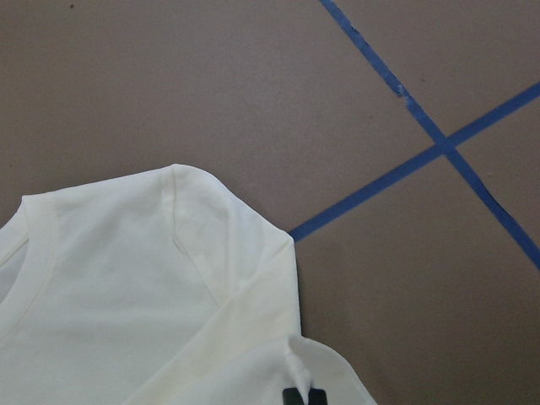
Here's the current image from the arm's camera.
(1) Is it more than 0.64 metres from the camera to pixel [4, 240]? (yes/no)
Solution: no
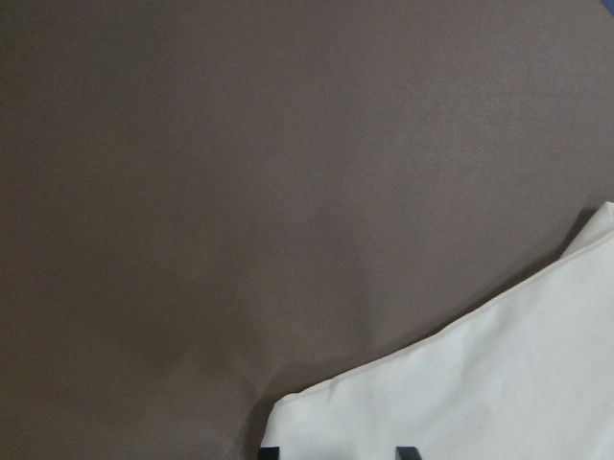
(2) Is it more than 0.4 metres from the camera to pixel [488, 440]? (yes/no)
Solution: no
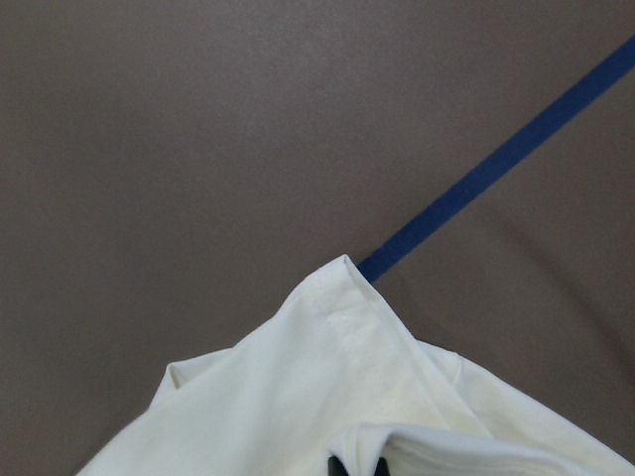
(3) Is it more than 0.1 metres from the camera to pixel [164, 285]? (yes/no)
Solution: yes
